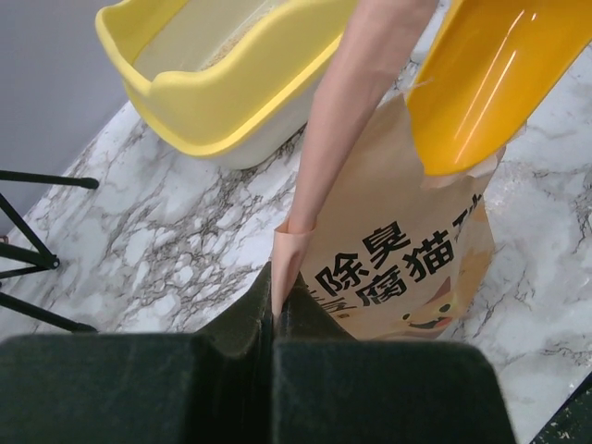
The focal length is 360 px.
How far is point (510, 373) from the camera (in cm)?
29.9
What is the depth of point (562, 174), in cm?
33.6
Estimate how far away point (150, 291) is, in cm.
46.5
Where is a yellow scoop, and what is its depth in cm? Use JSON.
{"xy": [500, 53], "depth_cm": 16.6}
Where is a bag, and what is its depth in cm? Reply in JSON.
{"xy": [400, 250], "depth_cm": 17.2}
